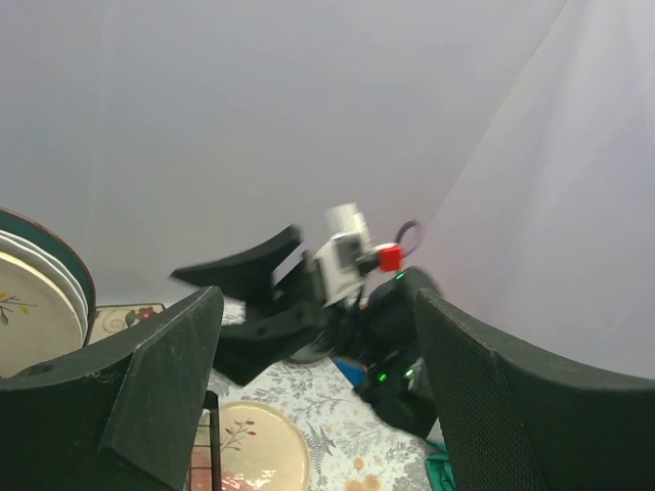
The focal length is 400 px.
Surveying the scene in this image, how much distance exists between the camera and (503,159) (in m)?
0.932

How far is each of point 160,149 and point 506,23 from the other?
2.357 ft

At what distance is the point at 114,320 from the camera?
77.4cm

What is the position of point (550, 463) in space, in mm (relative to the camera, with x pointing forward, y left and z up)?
(64, -37, -35)

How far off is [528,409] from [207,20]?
0.667m

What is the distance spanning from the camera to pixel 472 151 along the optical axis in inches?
39.46

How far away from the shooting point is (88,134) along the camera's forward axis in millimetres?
626

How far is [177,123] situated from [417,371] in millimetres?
551

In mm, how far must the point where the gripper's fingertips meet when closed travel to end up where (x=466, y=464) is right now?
73

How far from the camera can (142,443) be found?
86mm

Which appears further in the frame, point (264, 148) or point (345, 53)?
point (264, 148)

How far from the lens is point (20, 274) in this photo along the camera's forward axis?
33.8 centimetres

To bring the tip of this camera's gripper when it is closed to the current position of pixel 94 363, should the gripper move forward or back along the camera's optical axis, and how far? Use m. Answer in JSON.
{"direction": "back", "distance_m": 0.071}

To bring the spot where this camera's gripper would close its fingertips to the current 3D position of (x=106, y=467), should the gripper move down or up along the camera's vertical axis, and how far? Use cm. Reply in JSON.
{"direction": "down", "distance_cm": 2.2}

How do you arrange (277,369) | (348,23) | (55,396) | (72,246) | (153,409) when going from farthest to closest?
1. (277,369)
2. (72,246)
3. (348,23)
4. (153,409)
5. (55,396)

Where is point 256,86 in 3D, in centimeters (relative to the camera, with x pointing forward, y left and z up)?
(68.3, 10.8, 27.8)

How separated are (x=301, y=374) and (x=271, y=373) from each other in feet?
0.218

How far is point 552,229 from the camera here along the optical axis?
2.734 feet

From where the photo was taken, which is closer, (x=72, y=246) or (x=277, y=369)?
(x=72, y=246)

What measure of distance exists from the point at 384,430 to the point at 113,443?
82.8 centimetres

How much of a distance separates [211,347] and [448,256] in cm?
99.7

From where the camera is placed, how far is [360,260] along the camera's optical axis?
0.307 meters

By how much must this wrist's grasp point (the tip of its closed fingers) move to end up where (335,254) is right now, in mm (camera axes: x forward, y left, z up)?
(153, -13, 14)

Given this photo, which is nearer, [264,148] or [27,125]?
[27,125]

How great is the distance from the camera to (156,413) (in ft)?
0.306

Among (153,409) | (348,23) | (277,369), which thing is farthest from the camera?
(277,369)

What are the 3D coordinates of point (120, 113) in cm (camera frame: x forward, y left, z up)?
(62.5, 31.3, 21.4)
